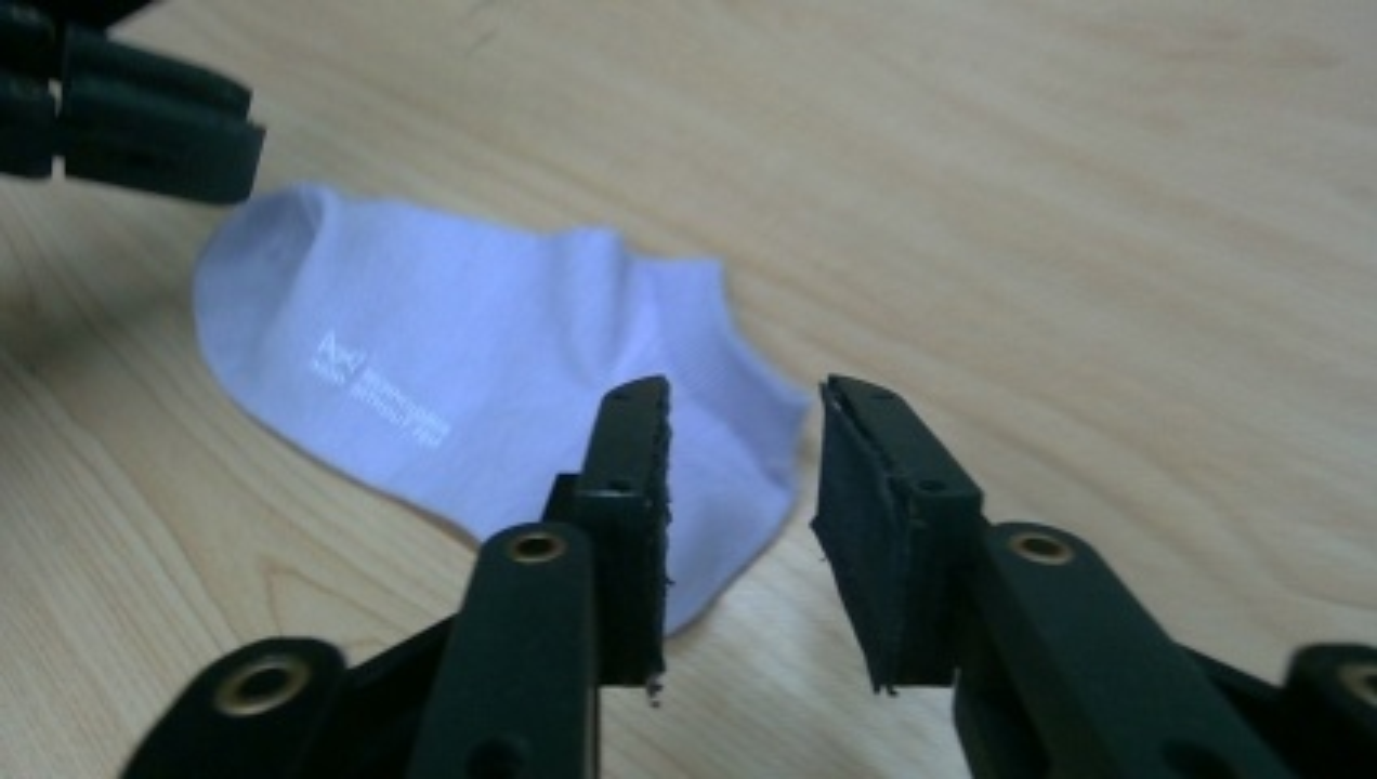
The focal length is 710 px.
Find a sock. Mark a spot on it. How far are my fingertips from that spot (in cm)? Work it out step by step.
Where the fingertips would meet: pixel (743, 430), depth ≈ 11.2 cm
Sock: pixel (423, 335), depth ≈ 18.5 cm
Forward = object depth - fingertip depth = 18.5 - 11.2 = 7.3 cm
Right of the fingertips ≈ -7.8 cm
Down from the fingertips ≈ -2.0 cm
Distance = √(forward² + right² + down²) = √(7.3² + (-7.8)² + (-2.0)²) = 10.9 cm
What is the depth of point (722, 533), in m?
0.145
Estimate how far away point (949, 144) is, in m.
0.202
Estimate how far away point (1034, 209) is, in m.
0.185
